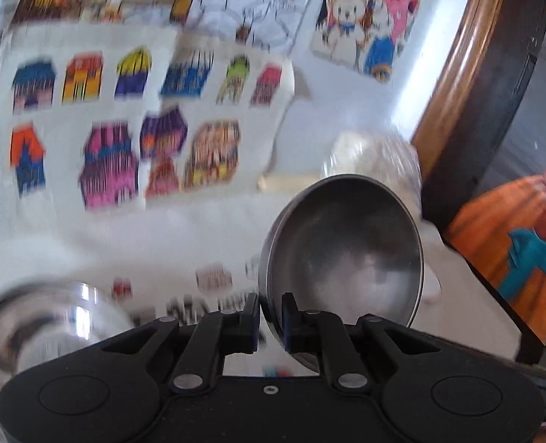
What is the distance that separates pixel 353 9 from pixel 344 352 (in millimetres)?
465

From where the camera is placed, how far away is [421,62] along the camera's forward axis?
0.51 metres

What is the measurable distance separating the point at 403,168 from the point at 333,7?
28.5cm

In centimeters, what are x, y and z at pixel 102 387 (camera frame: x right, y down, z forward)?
(-4.0, 3.8, 4.8)

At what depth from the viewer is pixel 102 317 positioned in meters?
0.19

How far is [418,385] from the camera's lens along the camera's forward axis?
0.05m

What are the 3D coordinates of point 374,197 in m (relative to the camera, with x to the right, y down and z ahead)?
(0.070, -0.017, 0.186)

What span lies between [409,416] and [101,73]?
0.32 m

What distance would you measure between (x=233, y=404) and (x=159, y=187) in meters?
0.34

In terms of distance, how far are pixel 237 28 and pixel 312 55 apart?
13.4 centimetres

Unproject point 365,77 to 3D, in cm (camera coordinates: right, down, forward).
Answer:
(17.0, -26.9, 45.2)

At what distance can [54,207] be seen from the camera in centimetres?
25.8

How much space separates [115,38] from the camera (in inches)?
7.74

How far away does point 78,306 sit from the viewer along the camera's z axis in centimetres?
18.6

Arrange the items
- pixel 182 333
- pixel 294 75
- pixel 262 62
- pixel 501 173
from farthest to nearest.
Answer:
pixel 501 173, pixel 294 75, pixel 262 62, pixel 182 333

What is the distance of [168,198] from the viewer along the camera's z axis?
0.36 meters

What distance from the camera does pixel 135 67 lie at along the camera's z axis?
0.23 meters

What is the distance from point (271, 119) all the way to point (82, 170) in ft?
0.87

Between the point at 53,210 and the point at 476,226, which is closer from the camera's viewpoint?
the point at 53,210

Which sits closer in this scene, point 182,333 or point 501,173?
point 182,333

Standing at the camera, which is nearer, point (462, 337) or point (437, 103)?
point (462, 337)

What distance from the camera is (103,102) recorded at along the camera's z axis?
23.3cm

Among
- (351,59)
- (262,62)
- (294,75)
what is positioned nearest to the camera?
(262,62)
